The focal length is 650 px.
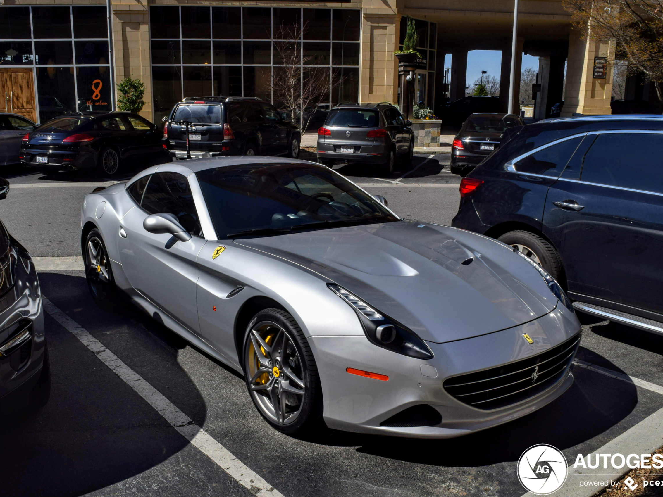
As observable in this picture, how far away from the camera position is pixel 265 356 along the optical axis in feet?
12.2

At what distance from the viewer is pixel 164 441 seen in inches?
142

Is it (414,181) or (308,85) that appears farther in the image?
(308,85)

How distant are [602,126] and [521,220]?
98 cm

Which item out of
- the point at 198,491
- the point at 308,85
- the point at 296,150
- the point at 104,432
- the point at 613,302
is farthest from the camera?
the point at 308,85

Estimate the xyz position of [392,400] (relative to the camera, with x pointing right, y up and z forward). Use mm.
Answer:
(293, -735, 3163)

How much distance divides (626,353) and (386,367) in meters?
2.70

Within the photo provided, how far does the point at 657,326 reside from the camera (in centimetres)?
447

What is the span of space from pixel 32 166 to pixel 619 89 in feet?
194

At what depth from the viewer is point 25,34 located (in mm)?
26494

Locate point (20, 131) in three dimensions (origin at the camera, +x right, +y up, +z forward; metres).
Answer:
(-7.82, 2.93, 16.45)

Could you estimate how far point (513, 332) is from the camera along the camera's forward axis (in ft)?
11.2

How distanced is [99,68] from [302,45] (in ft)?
27.4

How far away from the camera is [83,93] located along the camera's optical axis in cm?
2676

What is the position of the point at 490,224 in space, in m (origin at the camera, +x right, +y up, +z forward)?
(1.43, 0.21, 5.84)

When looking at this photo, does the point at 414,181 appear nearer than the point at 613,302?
No

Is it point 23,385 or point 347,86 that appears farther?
point 347,86

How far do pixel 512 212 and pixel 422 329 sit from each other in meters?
2.72

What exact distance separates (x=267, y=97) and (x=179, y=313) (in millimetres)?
24073

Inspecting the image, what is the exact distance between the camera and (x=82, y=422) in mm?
3800

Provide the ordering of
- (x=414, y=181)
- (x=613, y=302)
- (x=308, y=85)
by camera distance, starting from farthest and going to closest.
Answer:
1. (x=308, y=85)
2. (x=414, y=181)
3. (x=613, y=302)

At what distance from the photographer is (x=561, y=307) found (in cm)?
386

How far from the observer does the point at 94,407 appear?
157 inches
